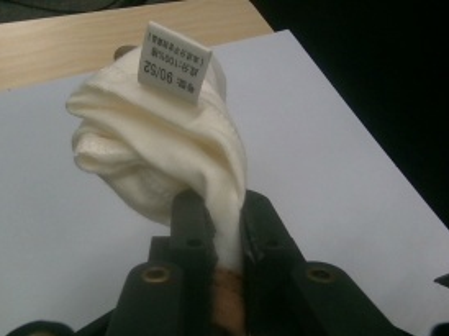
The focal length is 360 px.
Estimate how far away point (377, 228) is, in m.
0.408
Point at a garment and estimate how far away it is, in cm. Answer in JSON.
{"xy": [158, 143], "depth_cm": 9.4}
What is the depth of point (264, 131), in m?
0.414
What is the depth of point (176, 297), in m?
0.062
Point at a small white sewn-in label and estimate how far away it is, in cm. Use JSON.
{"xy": [174, 58], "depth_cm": 9.5}
